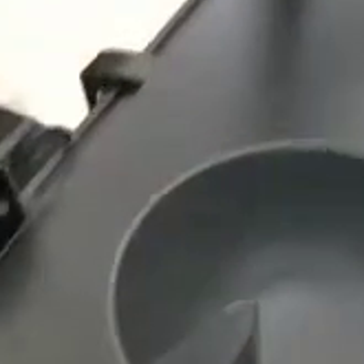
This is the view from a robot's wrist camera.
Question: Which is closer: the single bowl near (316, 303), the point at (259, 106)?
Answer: I'd say the single bowl near (316, 303).

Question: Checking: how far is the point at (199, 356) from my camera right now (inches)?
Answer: Somewhere near 3.2 inches.

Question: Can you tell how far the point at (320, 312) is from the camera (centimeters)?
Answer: About 31.8 centimeters.

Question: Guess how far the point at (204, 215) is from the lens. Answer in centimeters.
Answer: I'd estimate 31.8 centimeters.

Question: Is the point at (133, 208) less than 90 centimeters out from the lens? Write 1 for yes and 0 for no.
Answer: 1

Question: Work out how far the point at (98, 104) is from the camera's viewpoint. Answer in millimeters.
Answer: 470 millimeters from the camera.

